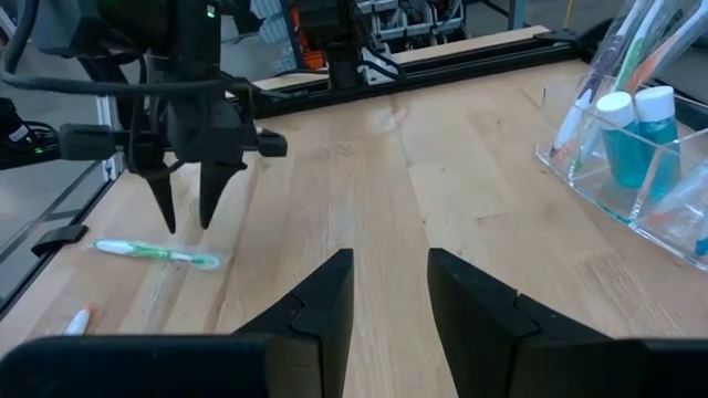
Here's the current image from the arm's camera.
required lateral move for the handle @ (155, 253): left
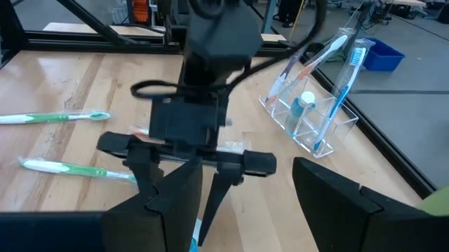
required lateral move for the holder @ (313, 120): right
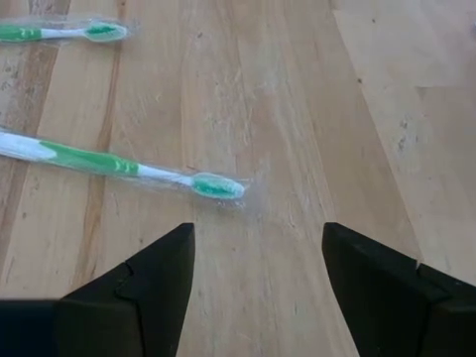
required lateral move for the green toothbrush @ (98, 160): left
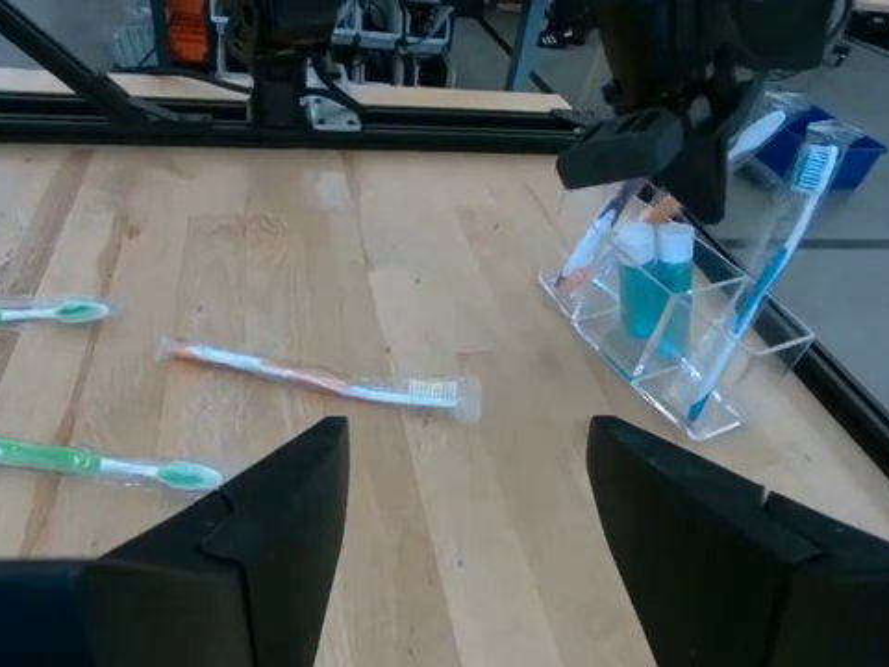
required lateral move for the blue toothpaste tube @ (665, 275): right
